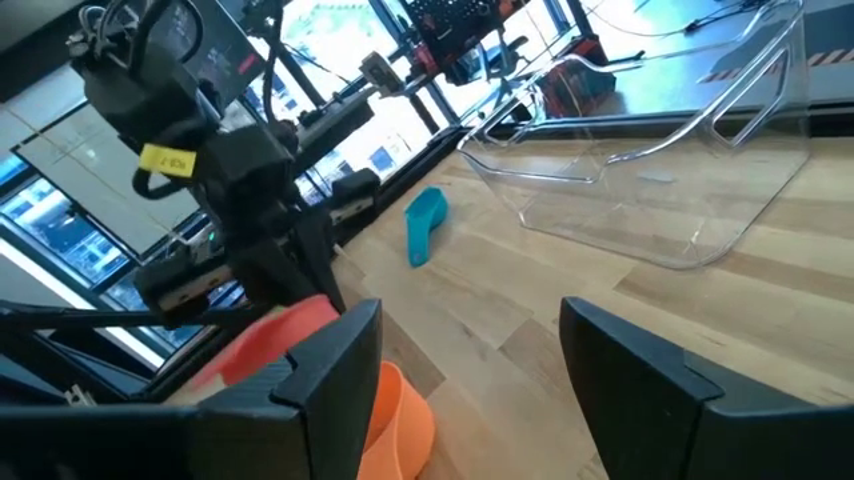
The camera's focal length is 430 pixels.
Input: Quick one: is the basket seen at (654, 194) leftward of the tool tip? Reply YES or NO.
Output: NO
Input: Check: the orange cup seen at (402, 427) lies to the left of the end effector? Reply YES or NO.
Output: YES
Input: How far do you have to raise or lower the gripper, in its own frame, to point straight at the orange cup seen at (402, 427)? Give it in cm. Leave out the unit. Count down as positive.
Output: 15.4
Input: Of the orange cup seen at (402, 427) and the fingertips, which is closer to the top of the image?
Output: the fingertips
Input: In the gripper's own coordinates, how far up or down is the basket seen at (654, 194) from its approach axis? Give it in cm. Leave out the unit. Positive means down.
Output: 3.9
